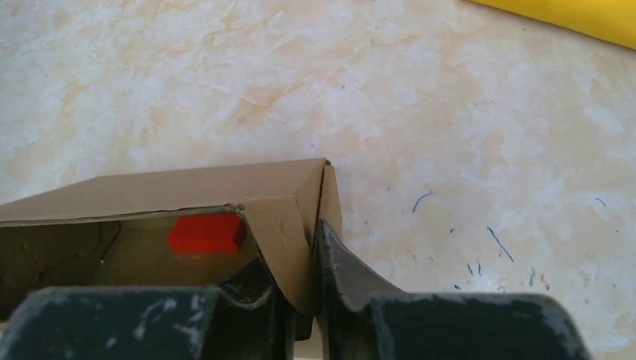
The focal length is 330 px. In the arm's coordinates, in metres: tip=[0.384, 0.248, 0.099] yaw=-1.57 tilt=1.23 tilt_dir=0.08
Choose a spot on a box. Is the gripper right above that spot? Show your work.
Box: pixel (85, 232)
Where the gripper would land: (336, 251)
Gap right in the image ≈ -0.157 m
Gap up in the image ≈ 0.008 m
Image right, in the arm's axes = (cos(yaw), sin(yaw)) = (cos(-1.57), sin(-1.57)) = (0.001, -1.000)
Image up, in the arm's axes = (-sin(yaw), cos(yaw)) = (1.000, 0.001)
Move = gap right × image right + gap up × image up = -0.157 × (0.001, -1.000) + 0.008 × (1.000, 0.001) = (0.008, 0.157) m
Target = tip + move = (0.384, 0.248) + (0.008, 0.157) = (0.392, 0.405) m
Length of the move = √(0.008² + 0.157²) = 0.157 m
Lined up (within 0.02 m)? 0.157 ≥ 0.02, so no
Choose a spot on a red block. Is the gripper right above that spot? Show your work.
Red block: pixel (204, 232)
Where the gripper would land: (336, 251)
Gap right in the image ≈ -0.083 m
Gap up in the image ≈ 0.009 m
Image right, in the arm's axes = (cos(yaw), sin(yaw)) = (cos(-1.57), sin(-1.57)) = (0.001, -1.000)
Image up, in the arm's axes = (-sin(yaw), cos(yaw)) = (1.000, 0.001)
Move = gap right × image right + gap up × image up = -0.083 × (0.001, -1.000) + 0.009 × (1.000, 0.001) = (0.009, 0.083) m
Target = tip + move = (0.384, 0.248) + (0.009, 0.083) = (0.393, 0.331) m
Length of the move = √(0.009² + 0.083²) = 0.083 m
Lined up (within 0.02 m)? 0.083 ≥ 0.02, so no
